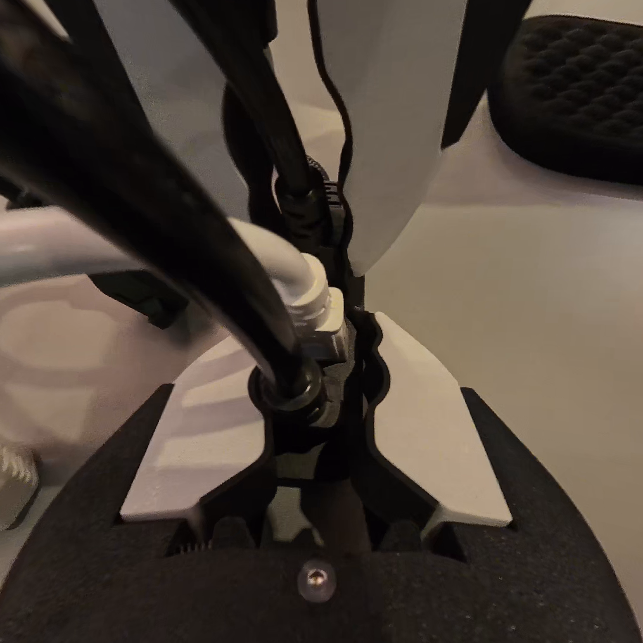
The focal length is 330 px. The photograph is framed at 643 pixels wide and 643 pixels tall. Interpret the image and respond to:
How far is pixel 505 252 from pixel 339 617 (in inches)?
7.67

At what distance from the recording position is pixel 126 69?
7.8cm

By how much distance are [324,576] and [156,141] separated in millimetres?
62

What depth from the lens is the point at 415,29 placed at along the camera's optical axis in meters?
0.07

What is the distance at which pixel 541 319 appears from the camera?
0.575 feet

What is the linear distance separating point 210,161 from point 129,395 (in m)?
0.11

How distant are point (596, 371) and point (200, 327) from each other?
0.20m

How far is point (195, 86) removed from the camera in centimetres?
7.8

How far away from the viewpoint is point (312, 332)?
9.5 centimetres

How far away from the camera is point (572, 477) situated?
5.70 inches

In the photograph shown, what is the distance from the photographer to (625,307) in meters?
0.18

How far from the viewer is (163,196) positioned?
0.04 m

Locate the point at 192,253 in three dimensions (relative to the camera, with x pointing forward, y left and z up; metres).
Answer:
(0.041, 0.016, 0.008)

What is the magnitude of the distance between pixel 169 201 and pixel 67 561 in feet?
0.20

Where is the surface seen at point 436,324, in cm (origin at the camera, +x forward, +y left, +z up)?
(17.0, -5.9, -0.3)

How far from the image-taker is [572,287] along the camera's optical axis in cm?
18.4

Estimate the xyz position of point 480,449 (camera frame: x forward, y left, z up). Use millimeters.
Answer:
(73, -36, -29)

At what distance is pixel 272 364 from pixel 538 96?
251 millimetres
